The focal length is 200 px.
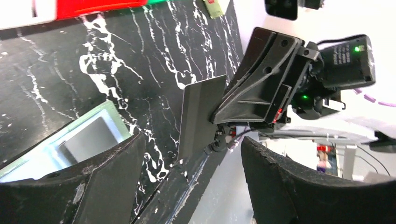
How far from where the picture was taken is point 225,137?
530 mm

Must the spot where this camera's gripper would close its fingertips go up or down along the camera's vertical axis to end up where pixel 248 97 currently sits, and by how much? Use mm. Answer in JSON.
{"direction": "up", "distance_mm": 35}

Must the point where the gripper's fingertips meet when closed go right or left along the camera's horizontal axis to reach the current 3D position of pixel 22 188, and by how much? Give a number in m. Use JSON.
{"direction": "left", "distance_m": 0.036}

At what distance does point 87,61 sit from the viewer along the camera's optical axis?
224 millimetres

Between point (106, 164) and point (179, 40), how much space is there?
1.067 feet

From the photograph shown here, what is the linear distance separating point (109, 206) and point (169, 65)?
0.939 ft

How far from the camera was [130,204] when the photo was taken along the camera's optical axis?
0.388ft

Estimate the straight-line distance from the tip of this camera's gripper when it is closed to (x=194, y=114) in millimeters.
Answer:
42

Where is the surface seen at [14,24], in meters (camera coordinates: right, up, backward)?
(-0.131, 0.065, -0.145)

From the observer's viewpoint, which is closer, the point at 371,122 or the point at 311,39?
the point at 371,122

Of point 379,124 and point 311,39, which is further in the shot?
point 311,39

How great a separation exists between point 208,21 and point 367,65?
0.333 meters

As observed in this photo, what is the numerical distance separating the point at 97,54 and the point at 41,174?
137mm

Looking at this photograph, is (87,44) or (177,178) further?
(177,178)

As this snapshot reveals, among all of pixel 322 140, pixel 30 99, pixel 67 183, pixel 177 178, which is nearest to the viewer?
pixel 67 183

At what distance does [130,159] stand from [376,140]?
21.17 inches

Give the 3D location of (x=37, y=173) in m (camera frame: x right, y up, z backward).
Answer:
(-0.138, -0.052, -0.176)

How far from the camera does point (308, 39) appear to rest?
1.956 feet

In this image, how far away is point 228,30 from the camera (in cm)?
57.0

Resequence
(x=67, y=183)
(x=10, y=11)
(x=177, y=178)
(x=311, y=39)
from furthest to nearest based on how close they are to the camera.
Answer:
(x=311, y=39)
(x=177, y=178)
(x=10, y=11)
(x=67, y=183)

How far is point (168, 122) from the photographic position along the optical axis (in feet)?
1.127

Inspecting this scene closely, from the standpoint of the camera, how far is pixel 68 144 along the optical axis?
0.649ft

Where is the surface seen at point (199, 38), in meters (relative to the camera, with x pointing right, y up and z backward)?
(0.011, 0.163, -0.435)

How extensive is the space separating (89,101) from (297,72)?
0.787 ft

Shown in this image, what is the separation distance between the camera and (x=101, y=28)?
0.238 m

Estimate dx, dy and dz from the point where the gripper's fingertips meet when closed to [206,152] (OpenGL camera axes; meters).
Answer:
(0.029, -0.069, -0.306)

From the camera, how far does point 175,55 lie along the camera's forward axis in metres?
0.360
